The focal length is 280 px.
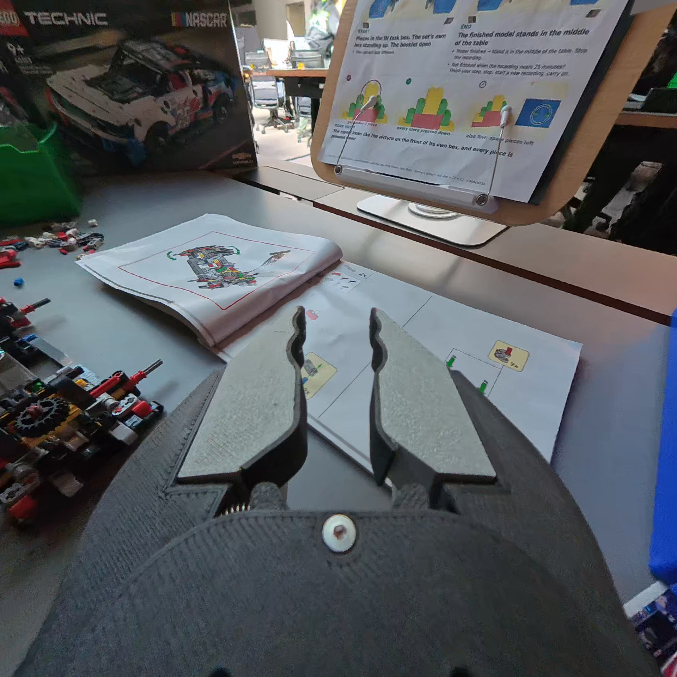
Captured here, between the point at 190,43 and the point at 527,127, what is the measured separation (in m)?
0.62

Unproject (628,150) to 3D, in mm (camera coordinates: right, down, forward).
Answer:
(1020, -661, 998)

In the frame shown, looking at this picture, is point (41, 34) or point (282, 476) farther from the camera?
point (41, 34)

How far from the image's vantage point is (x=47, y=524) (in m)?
0.15

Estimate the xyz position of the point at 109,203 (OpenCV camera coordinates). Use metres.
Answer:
(-0.407, -0.239, 0.504)

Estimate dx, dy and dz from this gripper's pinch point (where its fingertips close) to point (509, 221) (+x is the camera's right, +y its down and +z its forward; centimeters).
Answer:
(17.7, -10.7, 14.0)

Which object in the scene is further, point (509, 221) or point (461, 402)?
point (509, 221)

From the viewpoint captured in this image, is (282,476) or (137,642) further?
(282,476)

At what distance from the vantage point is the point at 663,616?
0.400 feet

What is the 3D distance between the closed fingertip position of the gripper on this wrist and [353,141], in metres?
0.32

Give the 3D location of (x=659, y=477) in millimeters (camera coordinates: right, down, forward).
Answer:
(186, 81, 165)

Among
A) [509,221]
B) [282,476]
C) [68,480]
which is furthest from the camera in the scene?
[509,221]

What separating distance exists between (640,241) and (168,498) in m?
2.10

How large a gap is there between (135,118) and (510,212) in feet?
2.37

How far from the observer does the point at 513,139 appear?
27.9cm

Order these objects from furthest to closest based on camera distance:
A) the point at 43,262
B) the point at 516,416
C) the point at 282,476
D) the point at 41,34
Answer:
the point at 41,34, the point at 43,262, the point at 516,416, the point at 282,476

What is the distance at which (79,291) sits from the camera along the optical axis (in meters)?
0.31

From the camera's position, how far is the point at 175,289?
10.62 inches

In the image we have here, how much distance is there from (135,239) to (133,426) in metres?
0.34

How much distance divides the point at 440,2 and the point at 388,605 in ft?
1.58

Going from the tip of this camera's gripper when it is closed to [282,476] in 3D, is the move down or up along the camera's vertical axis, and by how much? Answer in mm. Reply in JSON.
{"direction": "down", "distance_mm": 49}

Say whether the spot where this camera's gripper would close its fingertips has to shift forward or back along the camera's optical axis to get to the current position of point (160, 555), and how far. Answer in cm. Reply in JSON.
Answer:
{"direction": "back", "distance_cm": 10.6}

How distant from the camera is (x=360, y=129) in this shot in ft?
1.18

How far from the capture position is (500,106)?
0.28 metres

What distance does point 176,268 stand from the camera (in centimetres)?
31.9

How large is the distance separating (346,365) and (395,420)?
0.498 feet

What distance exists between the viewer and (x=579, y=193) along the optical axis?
187.3cm
